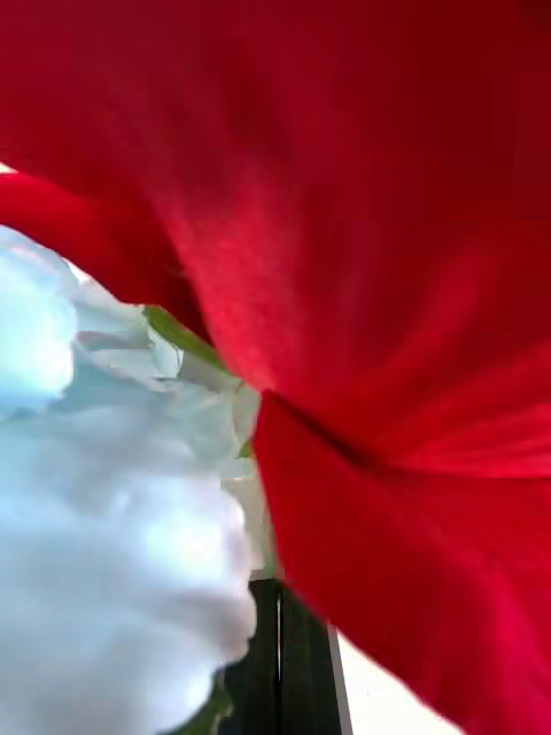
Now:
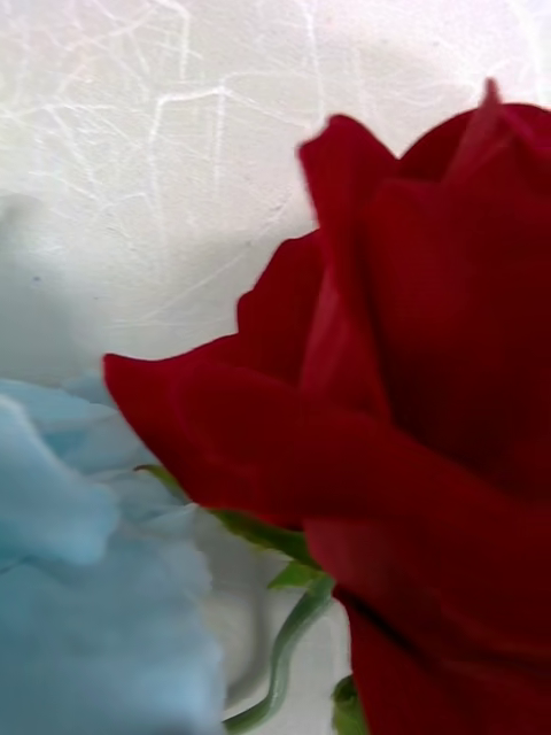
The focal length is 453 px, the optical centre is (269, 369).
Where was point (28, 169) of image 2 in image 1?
out of view
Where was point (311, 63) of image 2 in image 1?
out of view
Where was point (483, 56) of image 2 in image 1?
out of view
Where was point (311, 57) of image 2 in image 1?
out of view
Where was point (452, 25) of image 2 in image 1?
out of view
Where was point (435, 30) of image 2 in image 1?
out of view
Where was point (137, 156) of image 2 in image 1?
out of view
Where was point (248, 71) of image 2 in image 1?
out of view
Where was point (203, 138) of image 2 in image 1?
out of view
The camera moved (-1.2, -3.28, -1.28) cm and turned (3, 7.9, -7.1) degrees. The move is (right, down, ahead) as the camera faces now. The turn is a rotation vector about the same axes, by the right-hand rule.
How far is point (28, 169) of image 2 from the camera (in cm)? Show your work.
In image 1: out of view, so can't triangulate
Depth by eye: about 8.5 cm
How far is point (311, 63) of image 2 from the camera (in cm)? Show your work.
In image 1: out of view, so can't triangulate
Depth by eye: about 7.8 cm
